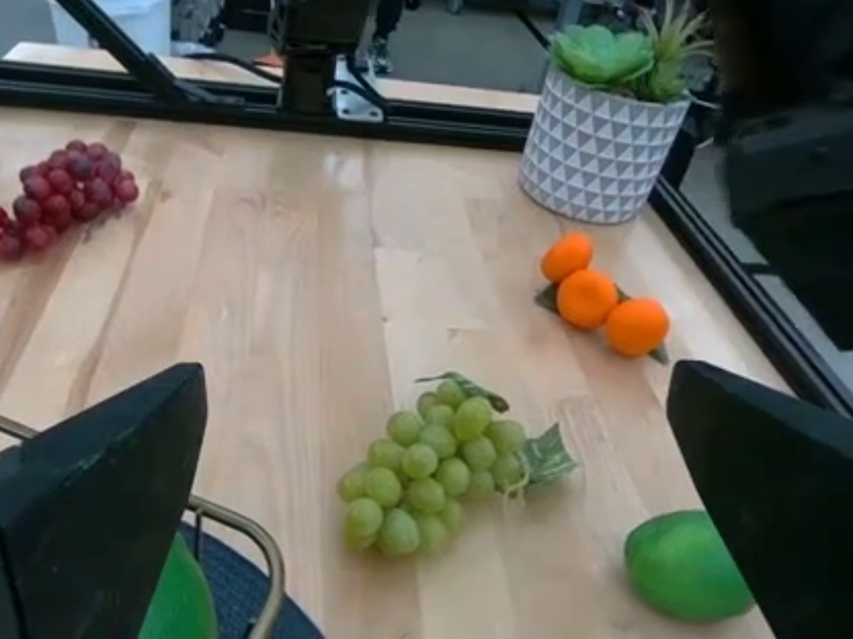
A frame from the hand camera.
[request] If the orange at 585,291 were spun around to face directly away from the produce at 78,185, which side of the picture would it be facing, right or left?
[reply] Right
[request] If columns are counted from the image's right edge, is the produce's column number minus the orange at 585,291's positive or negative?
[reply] Positive
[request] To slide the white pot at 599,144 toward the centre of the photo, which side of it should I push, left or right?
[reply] Right
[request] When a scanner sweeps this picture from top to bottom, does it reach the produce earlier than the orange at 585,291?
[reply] Yes
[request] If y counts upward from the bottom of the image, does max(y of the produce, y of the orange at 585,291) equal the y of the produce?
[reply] Yes
